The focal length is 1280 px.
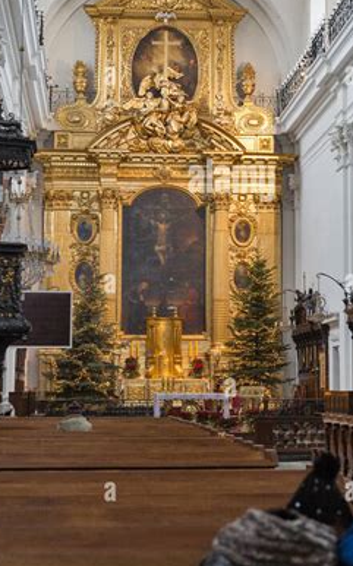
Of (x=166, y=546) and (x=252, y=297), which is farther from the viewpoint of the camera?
(x=252, y=297)

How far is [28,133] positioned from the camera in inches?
1123

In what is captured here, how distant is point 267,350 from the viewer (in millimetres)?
28803

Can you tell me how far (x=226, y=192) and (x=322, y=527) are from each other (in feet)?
91.6

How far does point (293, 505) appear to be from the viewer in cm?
332

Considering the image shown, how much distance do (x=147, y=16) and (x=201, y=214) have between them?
511 centimetres

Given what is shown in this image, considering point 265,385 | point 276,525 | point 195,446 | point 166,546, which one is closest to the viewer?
point 276,525

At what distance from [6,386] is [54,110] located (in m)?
11.1

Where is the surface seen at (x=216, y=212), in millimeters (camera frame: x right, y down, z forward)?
(949, -1688, 30707)

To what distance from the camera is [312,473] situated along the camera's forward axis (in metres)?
3.42

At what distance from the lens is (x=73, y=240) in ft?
99.5

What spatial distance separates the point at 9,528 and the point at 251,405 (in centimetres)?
2121

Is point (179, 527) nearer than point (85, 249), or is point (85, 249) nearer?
point (179, 527)

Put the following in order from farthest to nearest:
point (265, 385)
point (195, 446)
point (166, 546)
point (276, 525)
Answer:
point (265, 385) > point (195, 446) > point (166, 546) > point (276, 525)

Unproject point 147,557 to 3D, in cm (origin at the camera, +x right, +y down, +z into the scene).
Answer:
(-8, 79, 374)

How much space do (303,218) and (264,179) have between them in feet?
5.15

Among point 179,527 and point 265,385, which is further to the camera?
point 265,385

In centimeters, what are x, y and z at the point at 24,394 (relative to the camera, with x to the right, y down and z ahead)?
(-294, 214, 2506)

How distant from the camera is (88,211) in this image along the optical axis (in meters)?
30.5

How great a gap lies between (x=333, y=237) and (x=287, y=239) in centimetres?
553

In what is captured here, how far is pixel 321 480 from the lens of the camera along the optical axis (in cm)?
335

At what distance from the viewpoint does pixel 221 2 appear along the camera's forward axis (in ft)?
103

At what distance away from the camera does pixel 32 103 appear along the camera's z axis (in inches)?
1110
